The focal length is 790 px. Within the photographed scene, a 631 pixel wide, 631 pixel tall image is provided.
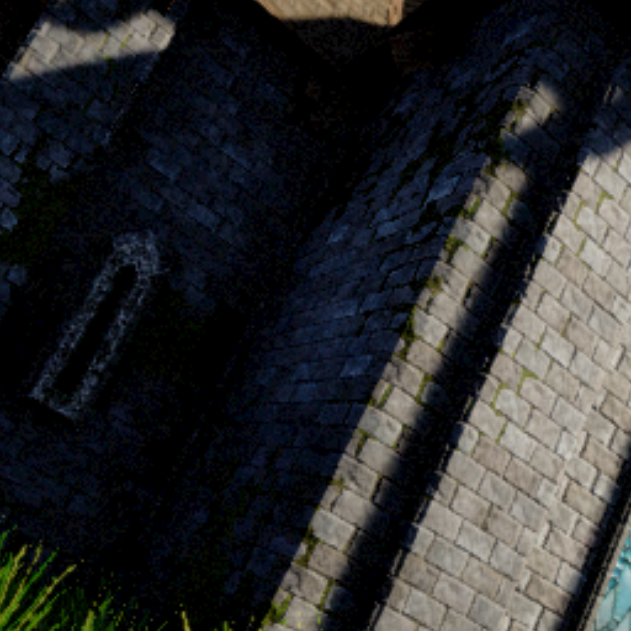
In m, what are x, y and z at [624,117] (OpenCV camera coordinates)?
(2.26, -1.40, 6.10)

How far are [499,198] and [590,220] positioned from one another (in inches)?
27.7

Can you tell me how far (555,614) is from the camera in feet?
18.4

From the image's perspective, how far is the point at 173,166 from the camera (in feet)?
25.8

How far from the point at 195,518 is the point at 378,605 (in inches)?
84.2

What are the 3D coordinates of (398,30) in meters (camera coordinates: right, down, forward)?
(0.71, -2.39, 7.27)

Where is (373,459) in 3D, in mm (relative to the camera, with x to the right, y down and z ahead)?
(379, 952, 5032)

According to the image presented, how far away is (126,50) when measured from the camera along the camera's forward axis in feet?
24.8

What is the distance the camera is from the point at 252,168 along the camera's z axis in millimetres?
8246

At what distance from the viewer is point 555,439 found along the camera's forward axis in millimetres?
5492

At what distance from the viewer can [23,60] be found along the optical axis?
281 inches

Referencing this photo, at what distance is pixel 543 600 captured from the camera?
557cm

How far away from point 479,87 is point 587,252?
165 centimetres

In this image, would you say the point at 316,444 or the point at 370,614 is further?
the point at 316,444

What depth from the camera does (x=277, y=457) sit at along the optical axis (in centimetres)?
572

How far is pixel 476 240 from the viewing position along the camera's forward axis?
5.61m

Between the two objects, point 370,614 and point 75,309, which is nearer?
point 370,614

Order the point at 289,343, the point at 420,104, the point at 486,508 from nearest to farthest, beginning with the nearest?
the point at 486,508 → the point at 289,343 → the point at 420,104

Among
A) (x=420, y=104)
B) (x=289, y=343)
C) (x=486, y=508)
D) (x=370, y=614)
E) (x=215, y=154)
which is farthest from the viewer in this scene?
(x=215, y=154)

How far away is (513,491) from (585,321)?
1.35 m

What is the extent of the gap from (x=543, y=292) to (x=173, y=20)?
176 inches

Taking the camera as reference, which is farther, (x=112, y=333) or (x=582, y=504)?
(x=112, y=333)

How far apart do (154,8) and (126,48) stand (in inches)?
16.8
